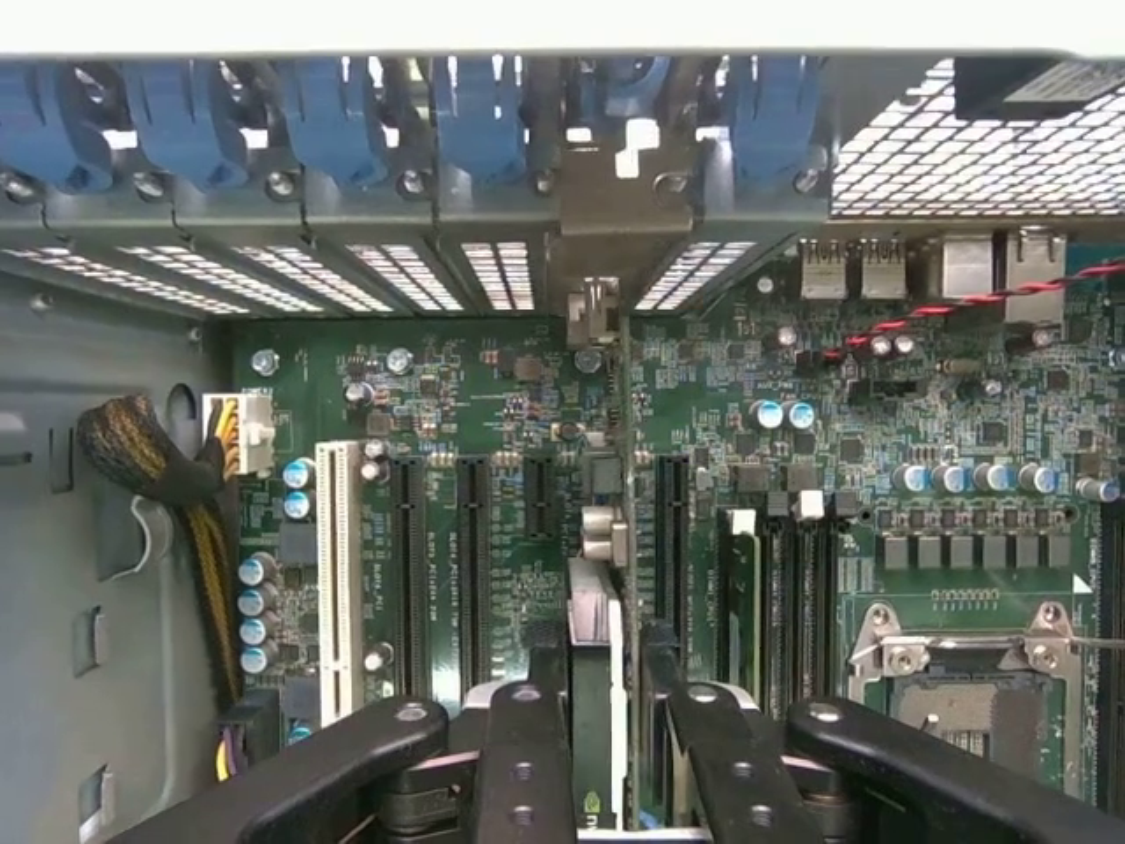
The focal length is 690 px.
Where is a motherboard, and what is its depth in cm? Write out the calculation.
Location: (869, 523)
Opposite edges: (263, 477), (1105, 540)
Apparent span = √((1105 − 263)² + (540 − 477)²) = 844 px
True span ≈ 26.8 cm
Depth = focal length × true span ÷ apparent span = 690 × 26.8 ÷ 844 = 21.9 cm
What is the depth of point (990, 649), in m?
0.22
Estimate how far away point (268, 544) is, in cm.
21.5
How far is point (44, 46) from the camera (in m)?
0.07
